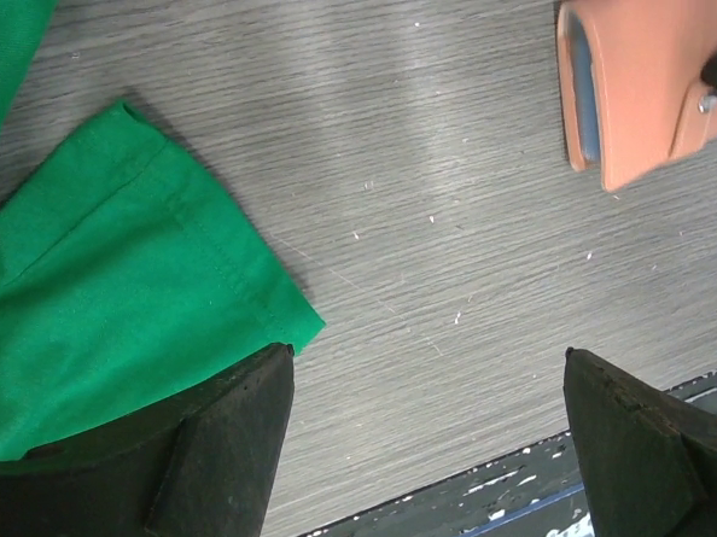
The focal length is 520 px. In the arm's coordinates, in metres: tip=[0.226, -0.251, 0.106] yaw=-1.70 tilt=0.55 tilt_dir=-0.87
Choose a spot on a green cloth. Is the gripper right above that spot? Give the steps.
Green cloth: pixel (117, 286)
Where the gripper would land: (349, 243)
Gap right in the picture ≈ -0.087 m
Gap up in the picture ≈ 0.002 m
Picture right, in the arm's axes = (cos(yaw), sin(yaw)) = (cos(-1.70), sin(-1.70)) = (-0.129, -0.992)
Picture up, in the arm's axes = (-sin(yaw), cos(yaw)) = (0.992, -0.129)
Move = gap right × picture right + gap up × picture up = -0.087 × (-0.129, -0.992) + 0.002 × (0.992, -0.129) = (0.013, 0.086) m
New position = tip + move = (0.226, -0.251) + (0.013, 0.086) = (0.239, -0.165) m
Distance to move = √(0.013² + 0.086²) = 0.087 m
Lined up (within 0.02 m)? 0.087 ≥ 0.02, so no
